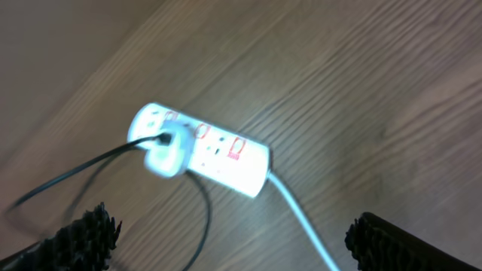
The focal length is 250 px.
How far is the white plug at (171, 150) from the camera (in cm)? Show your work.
True size ≈ 7.0 cm
Opposite edges: (159, 175), (184, 126)
Size in the image = √((184 - 159)² + (175 - 126)²) = 55 px
Distance from the camera = focal length · true size / size in the image = 250 · 7.0 / 55 = 31.8 cm
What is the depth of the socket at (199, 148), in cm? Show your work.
True size ≈ 6.7 cm
Opposite edges: (191, 169), (210, 123)
Size in the image = √((210 - 191)² + (169 - 123)²) = 50 px
Distance from the camera = focal length · true size / size in the image = 250 · 6.7 / 50 = 33.5 cm
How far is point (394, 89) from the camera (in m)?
0.30
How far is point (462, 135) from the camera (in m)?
0.28
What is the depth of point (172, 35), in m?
0.39
